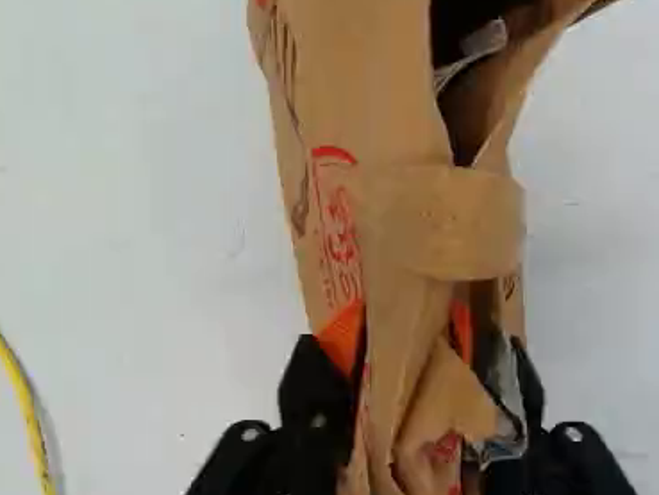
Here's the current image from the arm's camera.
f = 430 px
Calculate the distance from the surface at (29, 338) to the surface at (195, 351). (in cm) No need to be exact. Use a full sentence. As the crow flies, the surface at (29, 338) to the surface at (195, 351) is 19 centimetres.
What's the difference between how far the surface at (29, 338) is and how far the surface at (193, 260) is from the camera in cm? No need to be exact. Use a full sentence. In this image, the surface at (29, 338) is behind the surface at (193, 260) by roughly 7 centimetres.
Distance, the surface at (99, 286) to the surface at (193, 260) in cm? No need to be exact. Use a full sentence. A string stretched from the surface at (99, 286) to the surface at (193, 260) would measure 11 centimetres.
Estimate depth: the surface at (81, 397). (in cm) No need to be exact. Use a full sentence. Along the camera's viewing axis, the surface at (81, 397) is 51 centimetres out.
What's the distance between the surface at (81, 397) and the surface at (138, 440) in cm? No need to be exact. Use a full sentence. As the crow flies, the surface at (81, 397) to the surface at (138, 440) is 8 centimetres.
